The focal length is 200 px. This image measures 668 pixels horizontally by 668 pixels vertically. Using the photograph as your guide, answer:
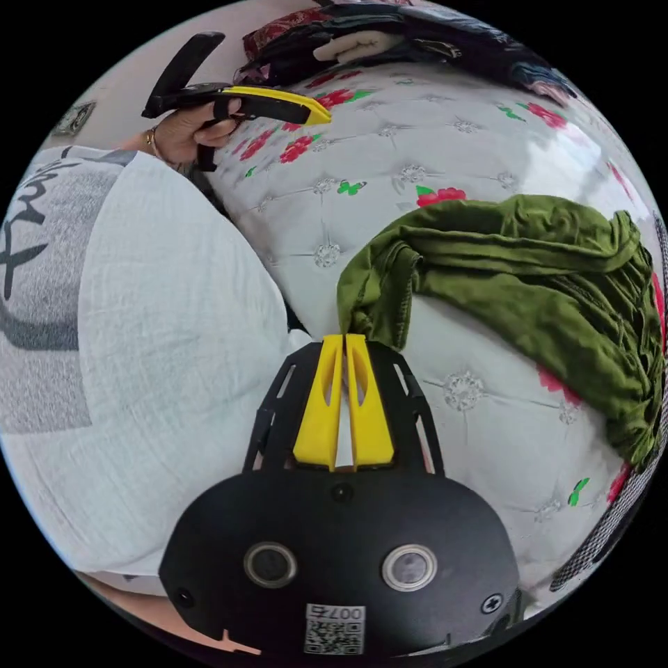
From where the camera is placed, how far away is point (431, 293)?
14.3 centimetres

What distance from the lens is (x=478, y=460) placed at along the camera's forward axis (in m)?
0.116

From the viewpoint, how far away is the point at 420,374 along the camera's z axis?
0.145 meters

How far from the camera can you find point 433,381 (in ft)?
0.460

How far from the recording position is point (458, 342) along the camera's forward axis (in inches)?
5.24

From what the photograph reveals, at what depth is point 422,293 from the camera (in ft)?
0.486

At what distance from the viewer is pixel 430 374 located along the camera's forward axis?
14.1 centimetres

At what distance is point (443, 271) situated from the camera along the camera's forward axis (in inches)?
5.66

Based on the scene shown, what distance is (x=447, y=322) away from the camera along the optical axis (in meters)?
0.137
